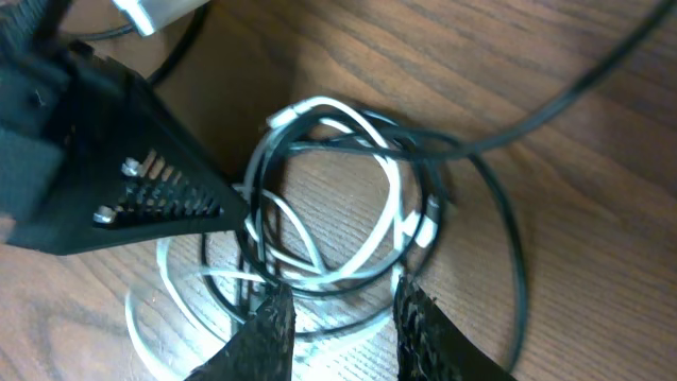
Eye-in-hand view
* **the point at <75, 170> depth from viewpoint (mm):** 112
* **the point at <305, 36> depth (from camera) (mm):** 201
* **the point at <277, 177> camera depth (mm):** 197
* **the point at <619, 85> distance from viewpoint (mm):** 164
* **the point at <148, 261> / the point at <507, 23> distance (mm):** 245
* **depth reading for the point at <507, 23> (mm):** 177
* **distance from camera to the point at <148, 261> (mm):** 211
